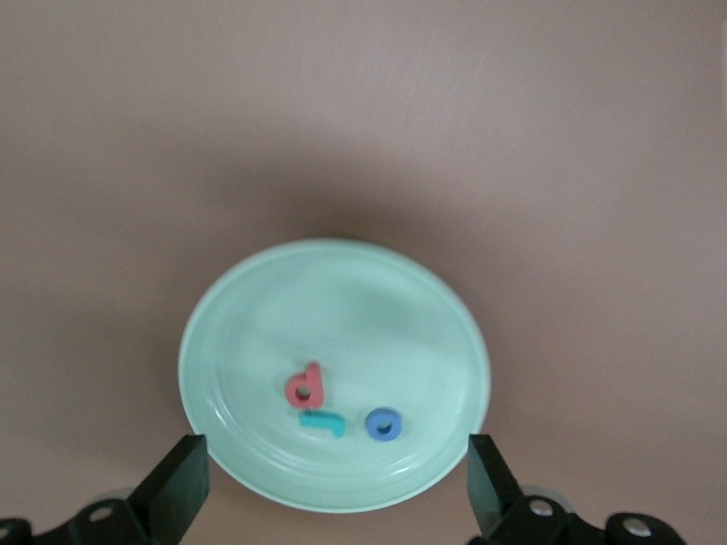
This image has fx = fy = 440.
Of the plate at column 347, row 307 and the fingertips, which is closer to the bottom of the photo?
the fingertips
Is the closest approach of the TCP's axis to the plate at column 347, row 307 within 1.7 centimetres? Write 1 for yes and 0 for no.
0
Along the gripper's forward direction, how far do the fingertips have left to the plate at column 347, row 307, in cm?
12.4 centimetres
